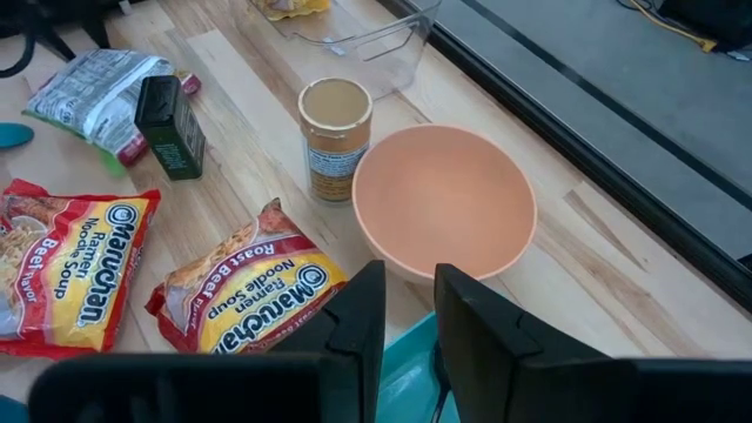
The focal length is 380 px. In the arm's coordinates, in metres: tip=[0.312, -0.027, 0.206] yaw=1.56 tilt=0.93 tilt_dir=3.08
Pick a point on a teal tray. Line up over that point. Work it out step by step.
Teal tray: at (408, 389)
Where the gripper would land: (370, 390)
Offset right in the picture: about 0.028 m
Offset up in the picture: about 0.000 m
Picture right, in the arm's axes = (cos(yaw), sin(yaw)) = (cos(1.56), sin(1.56)) = (0.011, 1.000)
Picture up, in the arm's axes = (-sin(yaw), cos(yaw)) = (-1.000, 0.011)
Move = offset right * picture right + offset up * picture up = 0.028 * (0.011, 1.000) + 0.000 * (-1.000, 0.011) = (0.000, 0.028) m
Goal = tip + move = (0.312, -0.027) + (0.000, 0.028) = (0.312, 0.001) m
Length of the move = sqrt(0.000^2 + 0.028^2) = 0.028 m
Lined up before the move (within 0.02 m)? 0.028 >= 0.02, so no
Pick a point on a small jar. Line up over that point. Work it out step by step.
Small jar: at (335, 103)
Where the gripper would land: (370, 390)
Offset right in the picture: about -0.037 m
Offset up in the picture: about 0.195 m
Picture right, in the arm's axes = (cos(yaw), sin(yaw)) = (cos(1.56), sin(1.56)) = (0.011, 1.000)
Picture up, in the arm's axes = (-sin(yaw), cos(yaw)) = (-1.000, 0.011)
Move = offset right * picture right + offset up * picture up = -0.037 * (0.011, 1.000) + 0.195 * (-1.000, 0.011) = (-0.195, -0.035) m
Goal = tip + move = (0.312, -0.027) + (-0.195, -0.035) = (0.117, -0.062) m
Length of the move = sqrt((-0.195)^2 + (-0.035)^2) = 0.198 m
Lined up before the move (within 0.02 m)? 0.198 >= 0.02, so no
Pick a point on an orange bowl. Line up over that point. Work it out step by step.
Orange bowl: at (444, 200)
Where the gripper would land: (370, 390)
Offset right in the picture: about 0.068 m
Offset up in the picture: about 0.167 m
Picture right, in the arm's axes = (cos(yaw), sin(yaw)) = (cos(1.56), sin(1.56)) = (0.011, 1.000)
Picture up, in the arm's axes = (-sin(yaw), cos(yaw)) = (-1.000, 0.011)
Move = offset right * picture right + offset up * picture up = 0.068 * (0.011, 1.000) + 0.167 * (-1.000, 0.011) = (-0.166, 0.070) m
Goal = tip + move = (0.312, -0.027) + (-0.166, 0.070) = (0.146, 0.043) m
Length of the move = sqrt((-0.166)^2 + 0.070^2) = 0.180 m
Lined up before the move (within 0.02 m)? 0.180 >= 0.02, so no
